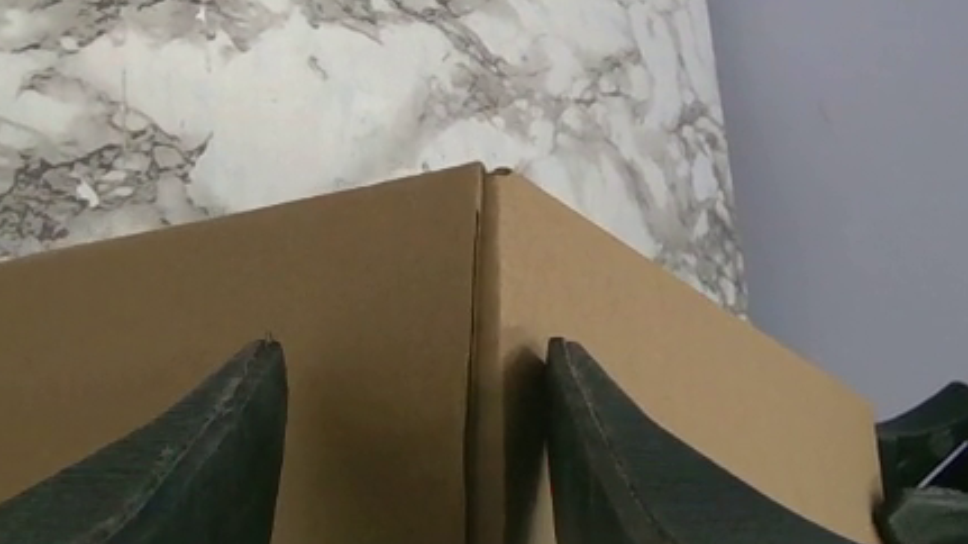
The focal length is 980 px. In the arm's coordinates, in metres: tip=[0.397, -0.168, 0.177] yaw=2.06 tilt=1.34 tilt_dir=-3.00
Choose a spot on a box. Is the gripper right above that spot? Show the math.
Box: pixel (416, 277)
Where the gripper would land: (409, 361)
Gap right in the image ≈ -0.004 m
Gap up in the image ≈ 0.012 m
Image right, in the arm's axes = (cos(yaw), sin(yaw)) = (cos(2.06), sin(2.06)) = (-0.470, 0.883)
Image up, in the arm's axes = (-sin(yaw), cos(yaw)) = (-0.883, -0.470)
Move = gap right × image right + gap up × image up = -0.004 × (-0.470, 0.883) + 0.012 × (-0.883, -0.470) = (-0.009, -0.009) m
New position = tip + move = (0.397, -0.168) + (-0.009, -0.009) = (0.388, -0.177) m
Length of the move = √((-0.009)² + (-0.009)²) = 0.013 m
Lined up (within 0.02 m)? 0.013 < 0.02, so yes
